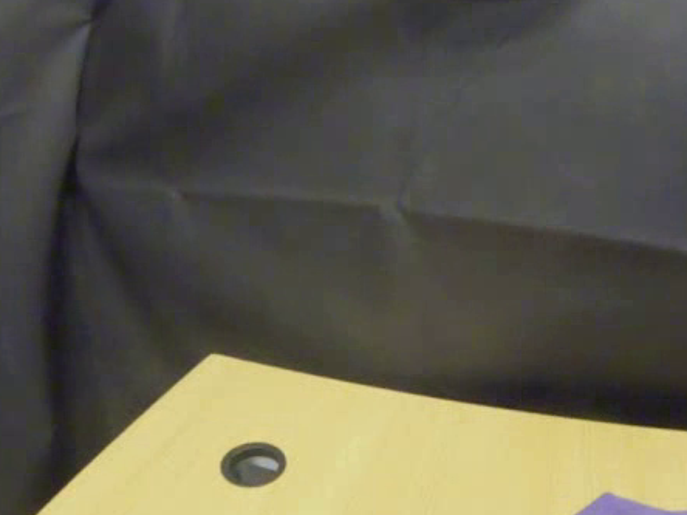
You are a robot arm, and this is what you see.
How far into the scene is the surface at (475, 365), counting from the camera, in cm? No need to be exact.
Approximately 52 cm.
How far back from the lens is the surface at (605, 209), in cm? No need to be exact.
About 42 cm.
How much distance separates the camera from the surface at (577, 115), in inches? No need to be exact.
I'd estimate 16 in.
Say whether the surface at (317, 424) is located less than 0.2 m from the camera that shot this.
No
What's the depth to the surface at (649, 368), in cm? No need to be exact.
43 cm, roughly.
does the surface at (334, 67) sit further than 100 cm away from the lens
No
